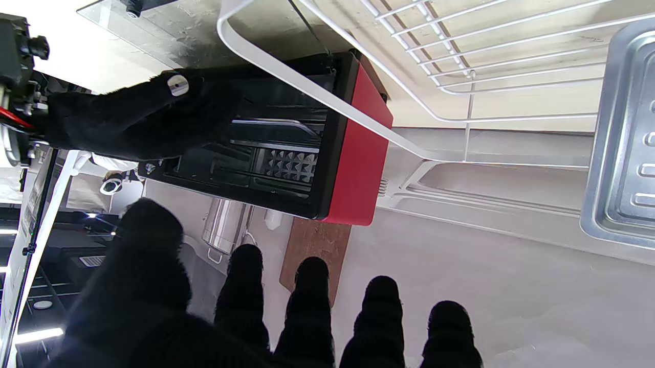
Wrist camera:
In terms of distance to the camera, between the spot at (x=28, y=118) and the spot at (x=567, y=238) the larger belongs to the spot at (x=567, y=238).
Along the camera's viewing axis, the spot at (x=14, y=43) is 19.4 cm out.
The spot at (x=512, y=74) appears at a camera distance of 27.9 cm.
Of the two, the spot at (x=213, y=203) and the spot at (x=289, y=42), the one nearest the camera is the spot at (x=289, y=42).
The distance from the camera to the spot at (x=537, y=112) comes out to 34.2 cm.
